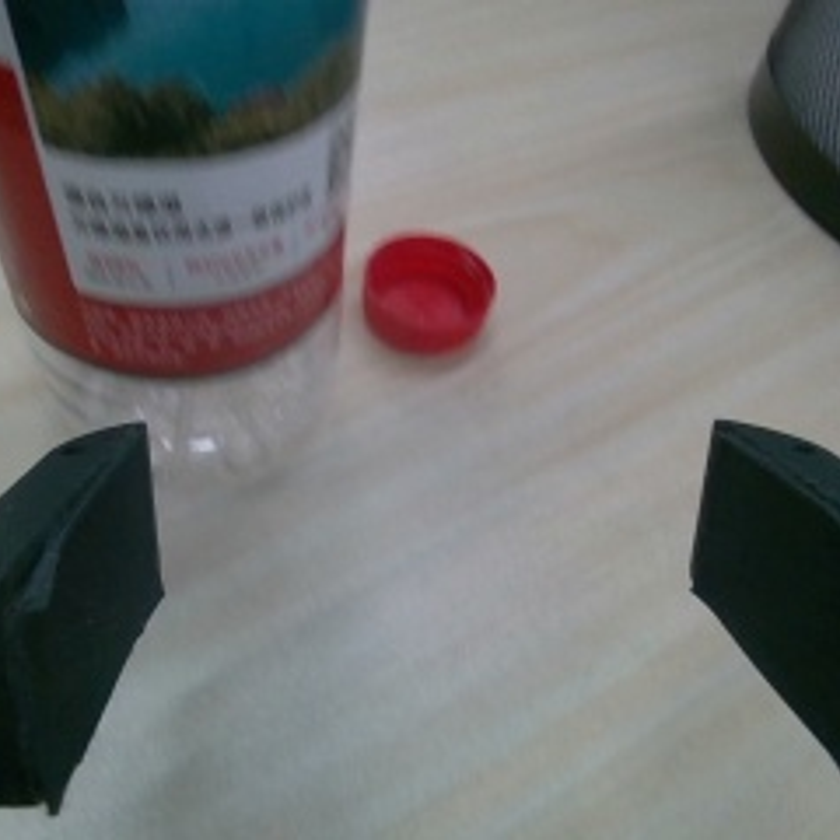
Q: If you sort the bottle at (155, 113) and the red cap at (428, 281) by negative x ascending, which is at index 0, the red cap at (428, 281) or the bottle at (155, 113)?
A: the red cap
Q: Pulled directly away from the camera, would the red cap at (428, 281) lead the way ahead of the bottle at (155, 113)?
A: yes
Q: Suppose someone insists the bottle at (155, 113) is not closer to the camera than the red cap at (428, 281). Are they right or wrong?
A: wrong
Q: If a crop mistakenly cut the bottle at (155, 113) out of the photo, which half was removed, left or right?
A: left
